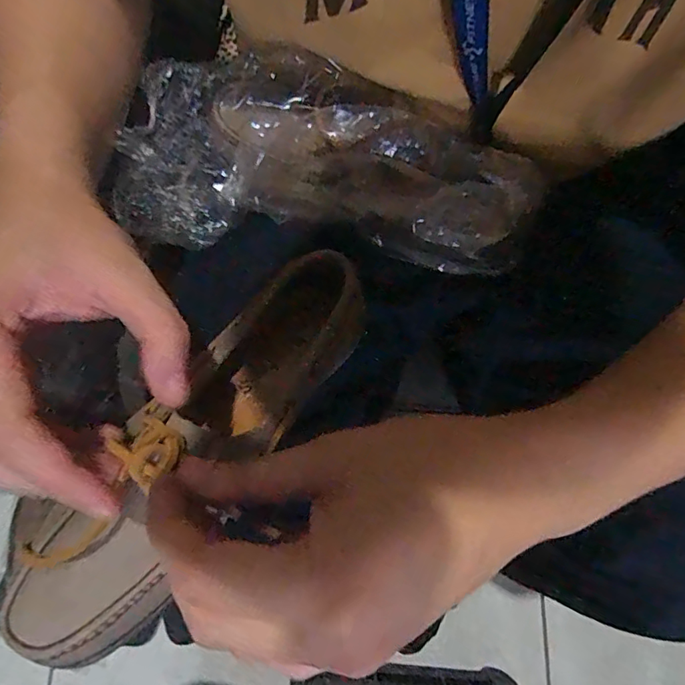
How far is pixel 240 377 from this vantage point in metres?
0.303

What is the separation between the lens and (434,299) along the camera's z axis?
0.389 m

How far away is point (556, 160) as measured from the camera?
342 millimetres

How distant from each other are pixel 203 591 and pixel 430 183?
296 millimetres

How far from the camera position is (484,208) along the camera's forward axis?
356 millimetres

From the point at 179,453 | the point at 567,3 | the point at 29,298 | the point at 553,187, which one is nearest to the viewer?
the point at 29,298

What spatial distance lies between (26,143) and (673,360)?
33.2cm

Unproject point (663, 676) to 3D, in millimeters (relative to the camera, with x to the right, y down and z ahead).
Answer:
(488, 508, 747)

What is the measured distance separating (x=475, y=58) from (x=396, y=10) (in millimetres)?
51

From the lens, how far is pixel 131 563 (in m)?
0.235

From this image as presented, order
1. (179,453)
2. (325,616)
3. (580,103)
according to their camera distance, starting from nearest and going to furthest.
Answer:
(325,616)
(179,453)
(580,103)

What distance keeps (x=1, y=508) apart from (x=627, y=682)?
1046 mm

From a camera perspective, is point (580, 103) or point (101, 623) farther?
point (580, 103)

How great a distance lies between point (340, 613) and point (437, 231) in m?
0.286

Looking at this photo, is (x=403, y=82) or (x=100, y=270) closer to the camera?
(x=100, y=270)

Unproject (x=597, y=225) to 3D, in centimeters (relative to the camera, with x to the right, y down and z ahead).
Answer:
(17.5, -8.0, 33.6)

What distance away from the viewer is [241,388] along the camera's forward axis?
0.301 m

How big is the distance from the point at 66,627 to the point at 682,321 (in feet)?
1.109

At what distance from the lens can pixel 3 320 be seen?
186mm

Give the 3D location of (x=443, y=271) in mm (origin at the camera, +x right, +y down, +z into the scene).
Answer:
(79, -56, 384)

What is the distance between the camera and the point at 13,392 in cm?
17.9

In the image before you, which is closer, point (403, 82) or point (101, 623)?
point (101, 623)

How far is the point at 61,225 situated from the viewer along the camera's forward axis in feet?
0.713
